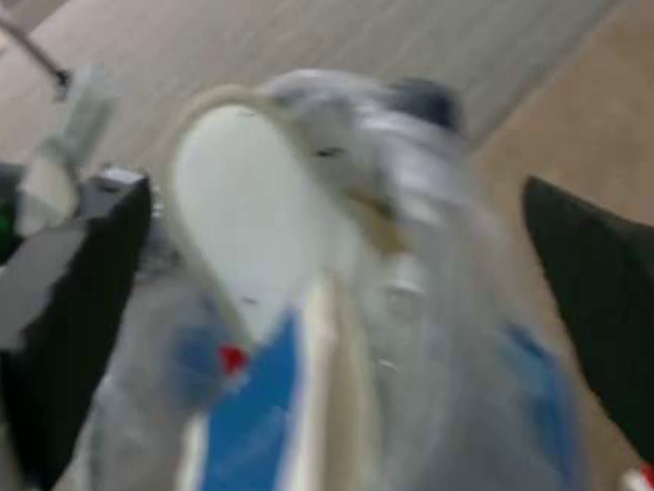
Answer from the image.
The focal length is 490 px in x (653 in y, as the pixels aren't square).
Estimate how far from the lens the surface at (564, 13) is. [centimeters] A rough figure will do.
66 centimeters
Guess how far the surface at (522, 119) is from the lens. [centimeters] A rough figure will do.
64 centimeters
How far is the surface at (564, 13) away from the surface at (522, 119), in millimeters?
133 millimeters
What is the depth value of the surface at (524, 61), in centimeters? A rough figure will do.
67 centimeters
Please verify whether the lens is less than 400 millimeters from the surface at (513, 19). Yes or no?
no
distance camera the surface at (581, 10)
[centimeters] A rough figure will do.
65 centimeters
